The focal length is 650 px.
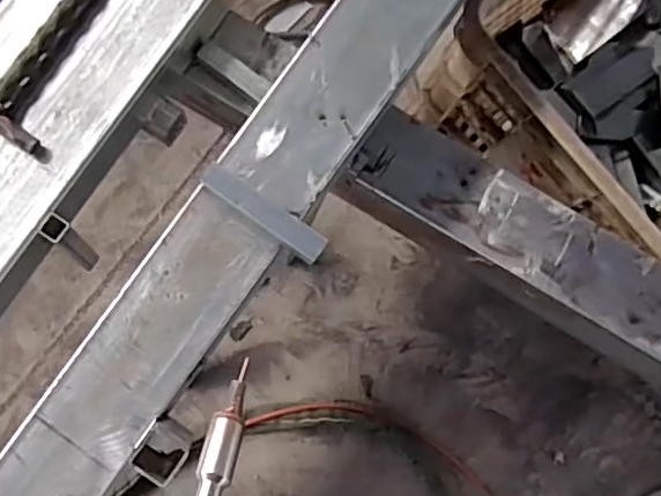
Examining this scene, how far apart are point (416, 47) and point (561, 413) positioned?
92.6cm

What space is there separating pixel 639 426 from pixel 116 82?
44.86 inches

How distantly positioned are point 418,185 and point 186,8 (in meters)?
0.256

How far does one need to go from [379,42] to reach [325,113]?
71 millimetres

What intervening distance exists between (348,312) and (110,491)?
81.9cm

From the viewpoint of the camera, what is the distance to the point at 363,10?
0.538m

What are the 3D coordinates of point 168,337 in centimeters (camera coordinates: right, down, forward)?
(-12.2, 6.7, 47.0)

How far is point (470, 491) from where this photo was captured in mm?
1188

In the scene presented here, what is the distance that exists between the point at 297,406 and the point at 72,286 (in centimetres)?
48.1

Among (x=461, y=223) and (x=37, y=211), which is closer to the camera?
(x=37, y=211)

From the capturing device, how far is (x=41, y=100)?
1.755 feet

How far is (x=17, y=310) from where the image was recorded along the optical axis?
1134 millimetres

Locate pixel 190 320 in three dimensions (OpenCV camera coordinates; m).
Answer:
(-0.107, 0.056, 0.477)

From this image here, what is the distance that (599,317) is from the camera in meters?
0.623

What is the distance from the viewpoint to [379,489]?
1.183 m

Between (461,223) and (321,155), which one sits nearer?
(321,155)

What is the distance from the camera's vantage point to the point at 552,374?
125.5cm

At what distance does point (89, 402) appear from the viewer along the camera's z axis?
44.9 cm

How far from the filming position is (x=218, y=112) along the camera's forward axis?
2.131 ft

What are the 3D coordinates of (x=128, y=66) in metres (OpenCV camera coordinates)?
(-0.171, -0.150, 0.549)
